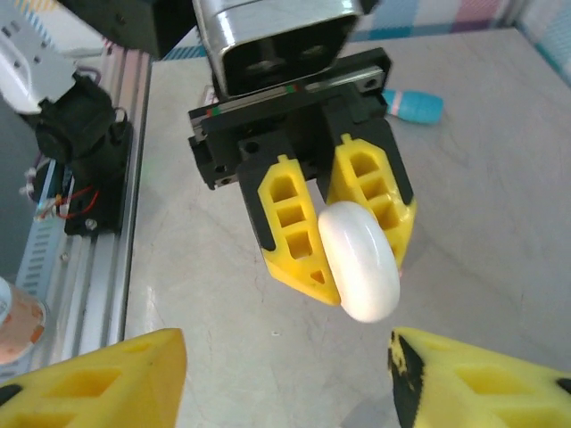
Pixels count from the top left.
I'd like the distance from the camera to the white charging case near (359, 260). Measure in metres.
0.123

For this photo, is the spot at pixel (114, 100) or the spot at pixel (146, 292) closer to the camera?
spot at pixel (146, 292)

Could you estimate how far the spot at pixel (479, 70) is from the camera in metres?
0.613

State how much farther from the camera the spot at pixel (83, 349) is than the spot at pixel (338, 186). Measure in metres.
0.211

